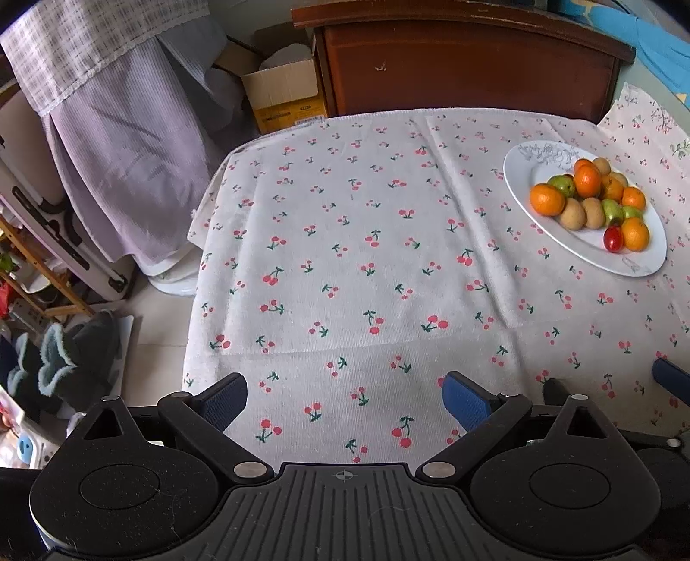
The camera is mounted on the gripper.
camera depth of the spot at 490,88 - 13 inches.
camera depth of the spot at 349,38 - 11 inches.
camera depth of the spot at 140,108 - 14 inches.
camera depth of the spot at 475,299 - 9 inches.
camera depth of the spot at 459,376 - 5 inches.
